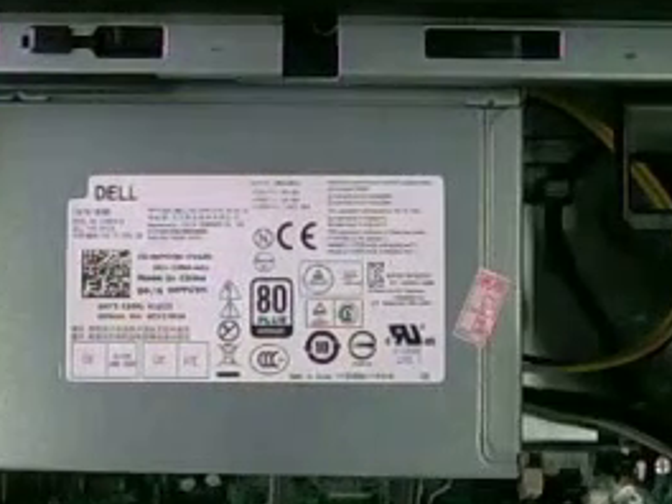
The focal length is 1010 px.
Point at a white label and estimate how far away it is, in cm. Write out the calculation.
Position in the image: (227, 278)
Edges: (67, 279), (443, 282)
Span in the image = √((443 − 67)² + (282 − 279)²) = 376 px
Physical span ≈ 7.7 cm
Distance from the camera = focal length × physical span / span in the image = 1010 × 7.7 / 376 = 20.7 cm
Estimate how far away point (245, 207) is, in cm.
20.7
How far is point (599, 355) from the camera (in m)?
0.356
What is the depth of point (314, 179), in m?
0.207
